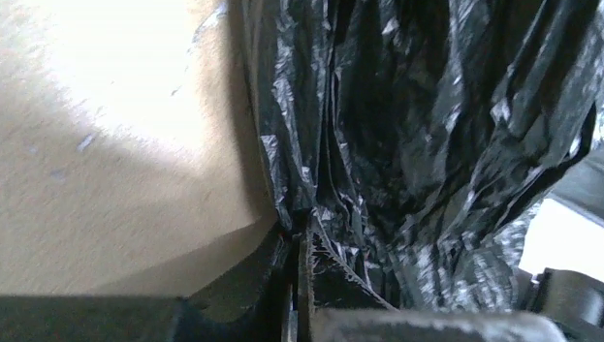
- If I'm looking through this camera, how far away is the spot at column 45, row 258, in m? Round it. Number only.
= 0.09
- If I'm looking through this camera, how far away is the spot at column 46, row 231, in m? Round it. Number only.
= 0.09
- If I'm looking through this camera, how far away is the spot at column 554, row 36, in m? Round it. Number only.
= 0.12
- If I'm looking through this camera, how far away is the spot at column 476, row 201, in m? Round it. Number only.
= 0.15
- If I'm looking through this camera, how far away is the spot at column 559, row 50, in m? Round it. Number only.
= 0.12
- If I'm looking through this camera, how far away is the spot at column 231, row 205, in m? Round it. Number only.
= 0.13
